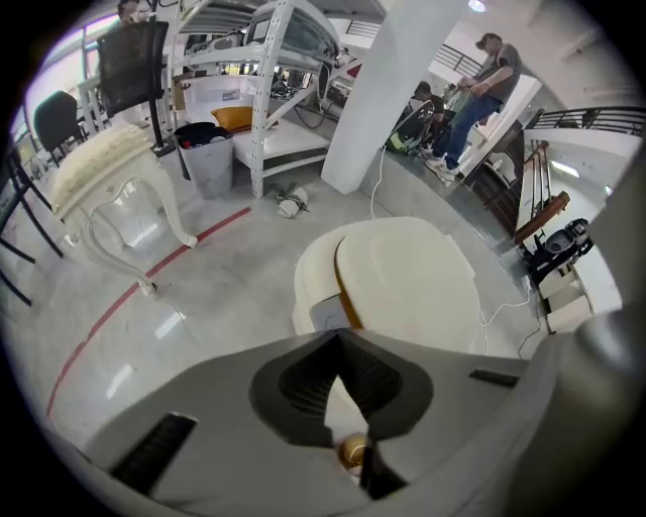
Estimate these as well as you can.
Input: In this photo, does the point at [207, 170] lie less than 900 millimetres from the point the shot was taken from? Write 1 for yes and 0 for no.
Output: 1
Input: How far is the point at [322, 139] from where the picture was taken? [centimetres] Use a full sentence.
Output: The point at [322, 139] is at a depth of 80.3 centimetres.
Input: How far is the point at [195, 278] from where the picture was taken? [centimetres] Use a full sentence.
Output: The camera sees the point at [195, 278] at a depth of 38.4 centimetres.
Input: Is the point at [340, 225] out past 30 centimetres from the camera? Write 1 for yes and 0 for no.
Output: 1
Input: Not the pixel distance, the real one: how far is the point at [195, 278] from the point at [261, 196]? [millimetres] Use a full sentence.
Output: The straight-line distance between the point at [195, 278] and the point at [261, 196] is 439 millimetres.
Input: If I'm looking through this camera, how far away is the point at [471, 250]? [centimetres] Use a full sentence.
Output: The point at [471, 250] sits 71.0 centimetres from the camera.
